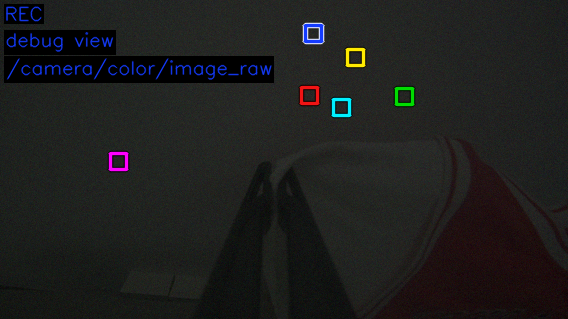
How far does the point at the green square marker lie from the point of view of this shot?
11.3 inches

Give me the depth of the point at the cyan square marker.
11.5 inches

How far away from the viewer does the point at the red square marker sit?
11.2 inches

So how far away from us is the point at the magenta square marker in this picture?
12.4 inches

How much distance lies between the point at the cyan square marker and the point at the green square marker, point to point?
3.4 inches

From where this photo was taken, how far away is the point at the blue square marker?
9.9 inches

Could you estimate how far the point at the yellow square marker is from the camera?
10.4 inches

